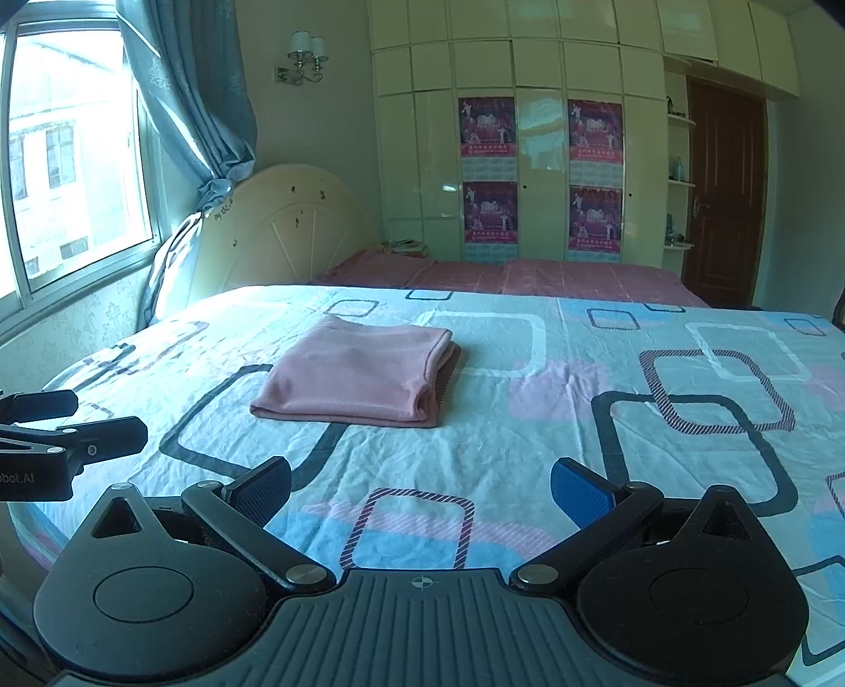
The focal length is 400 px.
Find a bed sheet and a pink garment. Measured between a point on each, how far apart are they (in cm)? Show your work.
Bed sheet: at (682, 399), depth ≈ 48.1 cm
Pink garment: at (350, 373), depth ≈ 53.4 cm
Difference in the image plane ≈ 47.5 cm
Depth difference = 53.4 - 48.1 = 5.3 cm
Total distance = √(difference in the image plane² + depth difference²) = √(47.5² + 5.3²) = 47.8 cm
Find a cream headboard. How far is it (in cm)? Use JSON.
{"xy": [291, 223], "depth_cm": 165.7}
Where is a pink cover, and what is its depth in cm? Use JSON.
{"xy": [526, 277], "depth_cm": 179.4}
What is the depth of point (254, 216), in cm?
140.0
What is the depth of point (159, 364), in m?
0.632
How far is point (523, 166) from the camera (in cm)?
239.6
